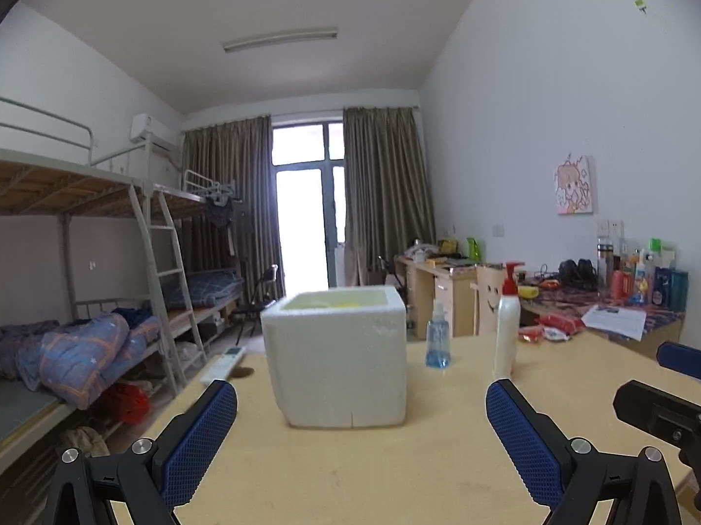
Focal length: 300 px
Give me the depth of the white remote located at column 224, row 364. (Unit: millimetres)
Somewhere near 549 millimetres.

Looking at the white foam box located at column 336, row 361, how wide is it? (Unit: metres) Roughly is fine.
0.17 metres wide.

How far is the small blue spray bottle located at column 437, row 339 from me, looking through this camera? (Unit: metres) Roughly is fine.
Estimated at 0.53 metres.

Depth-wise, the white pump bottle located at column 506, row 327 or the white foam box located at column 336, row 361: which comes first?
The white foam box is closer to the camera.

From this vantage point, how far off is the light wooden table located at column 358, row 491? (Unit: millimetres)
Approximately 259 millimetres.

